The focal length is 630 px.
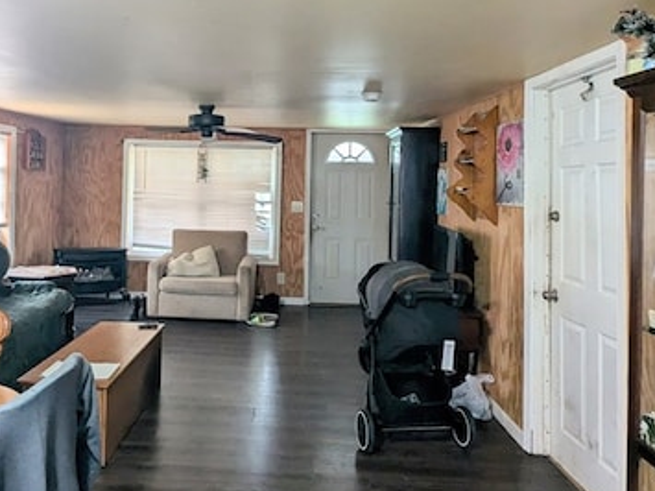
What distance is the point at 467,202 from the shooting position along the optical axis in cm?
466

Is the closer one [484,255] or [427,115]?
[484,255]

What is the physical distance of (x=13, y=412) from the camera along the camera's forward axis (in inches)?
45.0

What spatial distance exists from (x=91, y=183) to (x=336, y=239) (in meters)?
3.14

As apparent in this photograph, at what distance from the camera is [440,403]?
12.0 ft

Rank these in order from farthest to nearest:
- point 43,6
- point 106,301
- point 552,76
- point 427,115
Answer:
point 106,301, point 427,115, point 552,76, point 43,6

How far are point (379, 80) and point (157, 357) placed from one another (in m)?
2.31

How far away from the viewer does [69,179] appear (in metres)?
7.49

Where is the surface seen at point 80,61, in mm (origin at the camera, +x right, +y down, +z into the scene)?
(-1340, -996, 3238)

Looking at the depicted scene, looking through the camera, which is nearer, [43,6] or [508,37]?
[43,6]

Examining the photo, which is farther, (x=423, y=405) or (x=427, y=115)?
(x=427, y=115)

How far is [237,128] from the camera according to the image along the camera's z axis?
7.15m

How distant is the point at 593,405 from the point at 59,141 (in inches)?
252

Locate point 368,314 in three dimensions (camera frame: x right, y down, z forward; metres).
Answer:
(0.23, 0.42, 3.88)

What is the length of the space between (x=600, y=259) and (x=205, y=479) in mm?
2131

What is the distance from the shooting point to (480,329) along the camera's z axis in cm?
430

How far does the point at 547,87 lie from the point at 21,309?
3.65 m

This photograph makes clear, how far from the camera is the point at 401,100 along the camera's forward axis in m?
4.69

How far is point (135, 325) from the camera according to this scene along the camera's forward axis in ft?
14.1

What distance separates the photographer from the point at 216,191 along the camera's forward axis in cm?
771

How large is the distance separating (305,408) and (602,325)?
1.89 meters

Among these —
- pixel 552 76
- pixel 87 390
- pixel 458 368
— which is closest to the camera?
pixel 87 390

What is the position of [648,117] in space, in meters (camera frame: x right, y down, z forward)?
(0.95, -0.39, 1.99)
